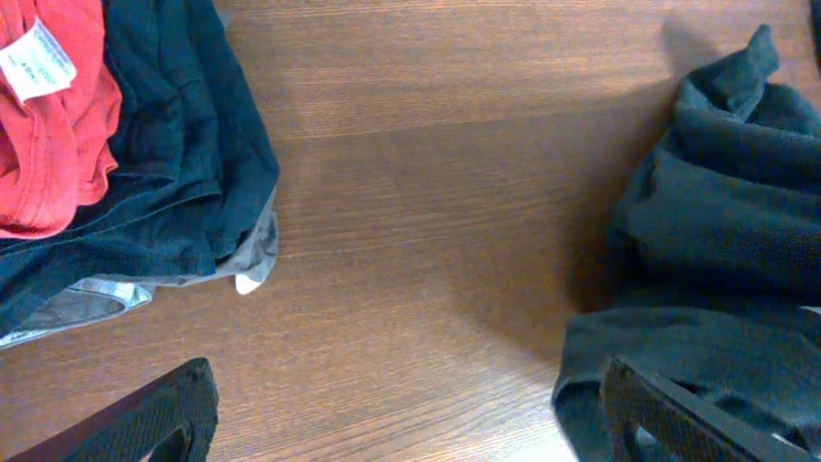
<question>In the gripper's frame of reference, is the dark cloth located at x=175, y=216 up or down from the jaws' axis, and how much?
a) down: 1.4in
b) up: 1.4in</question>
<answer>a</answer>
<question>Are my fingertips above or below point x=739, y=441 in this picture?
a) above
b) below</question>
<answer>a</answer>
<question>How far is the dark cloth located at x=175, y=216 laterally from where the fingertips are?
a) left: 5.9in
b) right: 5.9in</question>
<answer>a</answer>
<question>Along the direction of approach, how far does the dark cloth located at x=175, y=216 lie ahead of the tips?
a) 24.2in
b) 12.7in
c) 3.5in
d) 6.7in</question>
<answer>d</answer>
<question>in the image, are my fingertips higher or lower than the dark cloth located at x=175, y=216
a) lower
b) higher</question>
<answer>a</answer>
